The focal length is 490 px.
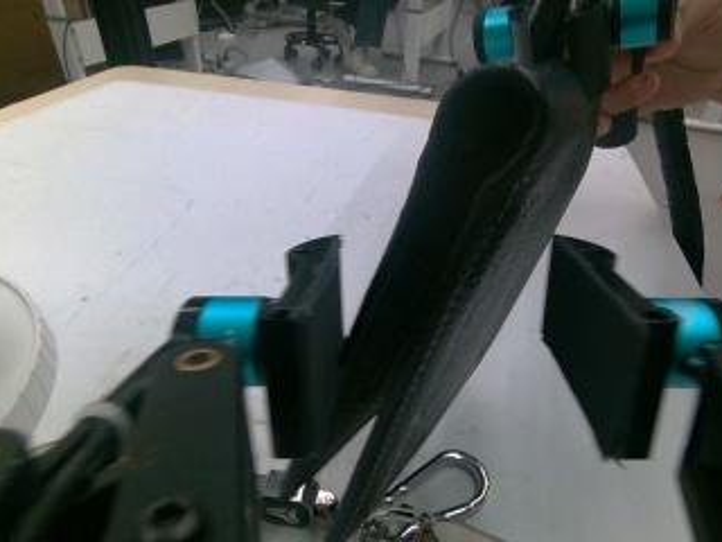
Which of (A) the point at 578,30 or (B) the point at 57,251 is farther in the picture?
(B) the point at 57,251

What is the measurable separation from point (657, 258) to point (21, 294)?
334 millimetres

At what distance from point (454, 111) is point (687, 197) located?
0.29 meters

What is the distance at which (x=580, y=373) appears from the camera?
8.9 cm

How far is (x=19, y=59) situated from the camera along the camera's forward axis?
223.1 cm

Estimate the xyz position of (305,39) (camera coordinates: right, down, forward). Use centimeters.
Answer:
(-33.8, -144.3, 308.0)

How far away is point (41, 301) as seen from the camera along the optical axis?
0.24 meters

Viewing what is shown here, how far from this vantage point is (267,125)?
42.8 cm

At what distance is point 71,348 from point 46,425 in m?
0.04

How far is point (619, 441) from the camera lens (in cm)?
7.7

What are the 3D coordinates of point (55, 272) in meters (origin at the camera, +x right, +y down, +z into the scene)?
(-0.152, 0.000, 0.256)

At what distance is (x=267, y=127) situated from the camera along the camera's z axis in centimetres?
42.5

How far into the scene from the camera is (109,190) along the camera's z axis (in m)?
0.32

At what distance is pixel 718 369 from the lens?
0.06m

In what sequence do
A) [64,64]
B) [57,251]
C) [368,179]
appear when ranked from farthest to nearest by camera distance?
[64,64], [368,179], [57,251]

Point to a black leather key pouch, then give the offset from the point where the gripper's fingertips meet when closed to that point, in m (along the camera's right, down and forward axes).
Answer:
(477,260), offset (0.000, -0.009, -0.031)

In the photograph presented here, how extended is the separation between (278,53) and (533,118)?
10.758 ft

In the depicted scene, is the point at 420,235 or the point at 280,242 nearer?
the point at 420,235
